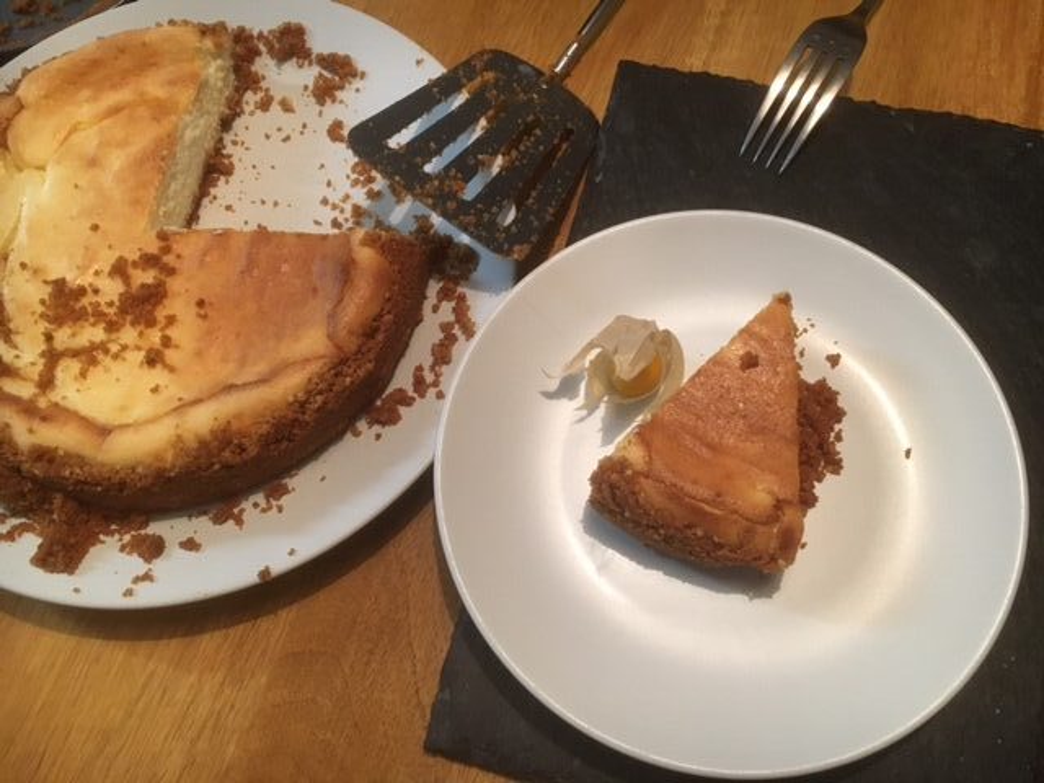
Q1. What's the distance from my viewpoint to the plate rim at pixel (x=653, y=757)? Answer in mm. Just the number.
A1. 442

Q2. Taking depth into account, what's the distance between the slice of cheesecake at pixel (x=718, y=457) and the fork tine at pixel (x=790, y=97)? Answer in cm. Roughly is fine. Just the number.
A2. 16

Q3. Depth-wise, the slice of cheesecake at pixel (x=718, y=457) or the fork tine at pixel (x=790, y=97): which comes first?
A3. slice of cheesecake

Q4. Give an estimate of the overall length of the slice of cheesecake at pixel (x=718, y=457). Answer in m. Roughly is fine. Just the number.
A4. 0.09

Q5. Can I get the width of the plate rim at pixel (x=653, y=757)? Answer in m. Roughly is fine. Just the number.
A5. 0.19

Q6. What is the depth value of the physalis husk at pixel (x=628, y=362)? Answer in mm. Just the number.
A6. 484

